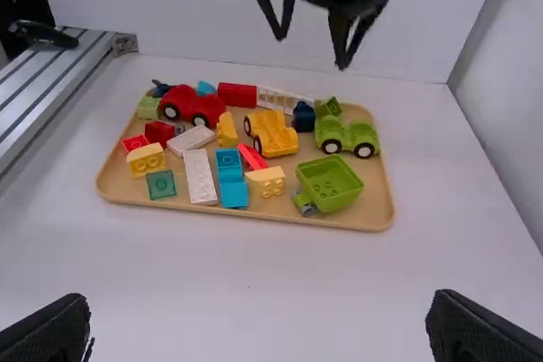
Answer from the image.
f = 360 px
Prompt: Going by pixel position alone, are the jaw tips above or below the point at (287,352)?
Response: The jaw tips appear above the point at (287,352) in the 2D image.

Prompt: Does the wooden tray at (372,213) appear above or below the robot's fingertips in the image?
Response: In the image, the wooden tray at (372,213) is above the robot's fingertips.

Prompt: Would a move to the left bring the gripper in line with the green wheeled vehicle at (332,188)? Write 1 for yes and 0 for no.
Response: 0

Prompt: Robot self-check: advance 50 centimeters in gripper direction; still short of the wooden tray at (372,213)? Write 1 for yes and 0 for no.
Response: 0

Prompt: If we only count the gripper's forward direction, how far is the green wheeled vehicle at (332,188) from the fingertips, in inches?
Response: Around 13.1 inches to go.

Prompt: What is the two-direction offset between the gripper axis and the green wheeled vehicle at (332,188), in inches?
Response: It's 3.5 inches to the right and 5.2 inches down in the gripper's frame.

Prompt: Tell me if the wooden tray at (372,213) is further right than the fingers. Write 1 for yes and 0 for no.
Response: 1

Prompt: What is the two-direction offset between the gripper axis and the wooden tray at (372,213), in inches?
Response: To line the gripper up with the wooden tray at (372,213) in its own frame, it should move 5.6 inches to the right and 6.4 inches down.

